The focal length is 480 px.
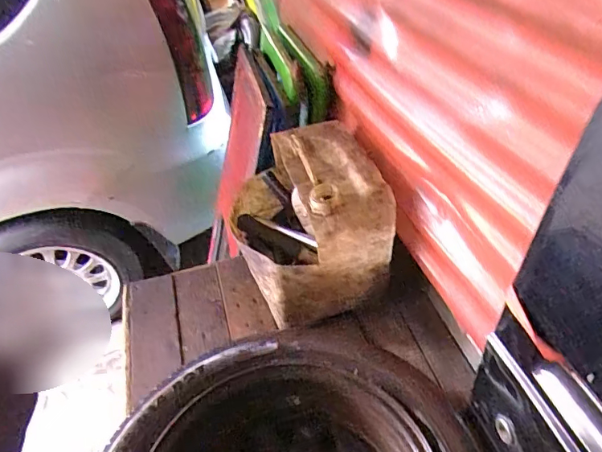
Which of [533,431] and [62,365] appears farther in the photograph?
[62,365]

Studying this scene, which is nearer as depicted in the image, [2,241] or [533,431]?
[533,431]

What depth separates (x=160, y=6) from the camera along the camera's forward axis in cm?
129.4

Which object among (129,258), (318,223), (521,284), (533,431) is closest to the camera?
(521,284)

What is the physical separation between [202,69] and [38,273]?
0.85 metres

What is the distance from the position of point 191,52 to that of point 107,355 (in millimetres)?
1083

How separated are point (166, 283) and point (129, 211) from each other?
0.66 m

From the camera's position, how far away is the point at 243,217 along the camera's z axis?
99.1 cm

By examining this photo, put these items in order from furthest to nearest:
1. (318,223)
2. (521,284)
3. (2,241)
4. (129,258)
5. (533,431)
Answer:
(129,258), (2,241), (318,223), (533,431), (521,284)

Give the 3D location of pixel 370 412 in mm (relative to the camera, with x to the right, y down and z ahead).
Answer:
(99, 266, 688)

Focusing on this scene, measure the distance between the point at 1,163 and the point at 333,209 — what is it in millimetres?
1158

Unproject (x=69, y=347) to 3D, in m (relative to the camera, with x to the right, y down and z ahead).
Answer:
(-0.794, 0.416, 1.700)

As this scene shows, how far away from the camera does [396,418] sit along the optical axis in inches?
26.28

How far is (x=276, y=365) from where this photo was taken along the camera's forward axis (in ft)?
2.41

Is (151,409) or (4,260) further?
(4,260)

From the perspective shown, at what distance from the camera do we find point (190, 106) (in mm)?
1479

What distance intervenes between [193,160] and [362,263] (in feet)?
3.12

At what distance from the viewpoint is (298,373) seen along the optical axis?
714 mm

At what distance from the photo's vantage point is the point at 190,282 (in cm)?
107.7

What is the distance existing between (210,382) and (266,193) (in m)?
0.43

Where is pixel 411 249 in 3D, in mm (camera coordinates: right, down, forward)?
(202, 43, 881)

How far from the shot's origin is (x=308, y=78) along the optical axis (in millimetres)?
1075

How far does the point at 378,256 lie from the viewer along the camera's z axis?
2.857ft
